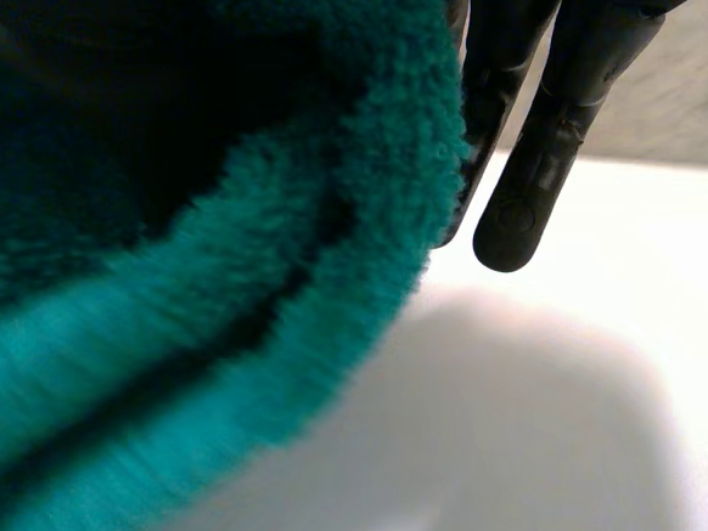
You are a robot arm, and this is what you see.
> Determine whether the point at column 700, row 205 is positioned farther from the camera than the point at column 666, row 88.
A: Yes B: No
B
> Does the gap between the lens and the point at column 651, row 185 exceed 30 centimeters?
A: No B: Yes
B
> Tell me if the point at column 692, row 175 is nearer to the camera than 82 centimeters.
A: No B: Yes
B
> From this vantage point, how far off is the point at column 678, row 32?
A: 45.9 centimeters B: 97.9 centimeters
A
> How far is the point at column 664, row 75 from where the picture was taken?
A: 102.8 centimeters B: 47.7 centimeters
B
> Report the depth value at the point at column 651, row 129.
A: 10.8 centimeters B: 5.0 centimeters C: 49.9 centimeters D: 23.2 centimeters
C
